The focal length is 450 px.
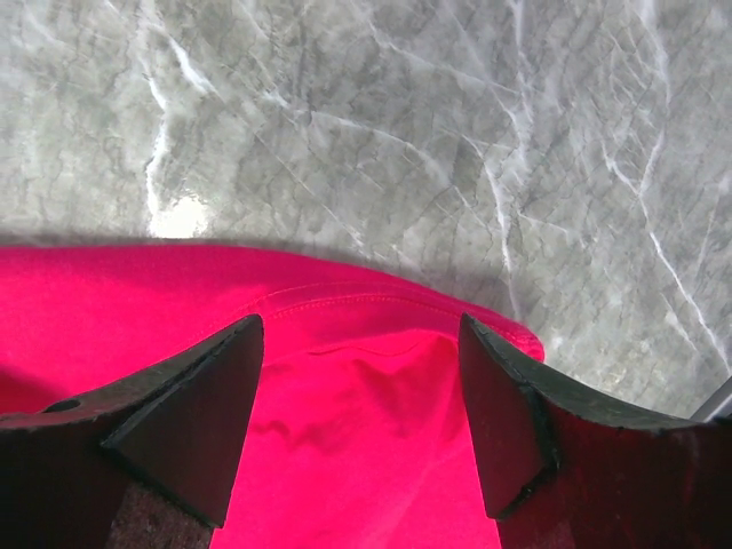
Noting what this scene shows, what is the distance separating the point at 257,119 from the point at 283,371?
11.3 cm

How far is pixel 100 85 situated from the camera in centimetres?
16.8

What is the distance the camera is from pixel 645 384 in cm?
25.5

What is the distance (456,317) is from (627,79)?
0.128m

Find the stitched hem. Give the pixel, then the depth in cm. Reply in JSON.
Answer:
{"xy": [378, 303], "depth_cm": 19.8}

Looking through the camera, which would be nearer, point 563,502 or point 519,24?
point 563,502

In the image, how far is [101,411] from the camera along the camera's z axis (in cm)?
7.3

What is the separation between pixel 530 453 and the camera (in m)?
0.080

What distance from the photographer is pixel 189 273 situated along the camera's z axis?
185 millimetres

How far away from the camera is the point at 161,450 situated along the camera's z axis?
0.081 metres

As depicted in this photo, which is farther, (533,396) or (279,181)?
(279,181)

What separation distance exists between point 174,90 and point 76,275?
82mm

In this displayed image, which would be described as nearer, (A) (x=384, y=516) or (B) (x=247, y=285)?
(B) (x=247, y=285)

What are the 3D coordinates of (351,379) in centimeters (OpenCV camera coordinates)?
(-1.1, 5.2, 21.8)

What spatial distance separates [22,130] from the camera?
169 mm

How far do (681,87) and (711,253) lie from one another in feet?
0.290

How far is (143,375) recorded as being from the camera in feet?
0.315

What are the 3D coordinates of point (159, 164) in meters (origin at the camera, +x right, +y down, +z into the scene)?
(-0.087, -0.044, 0.180)
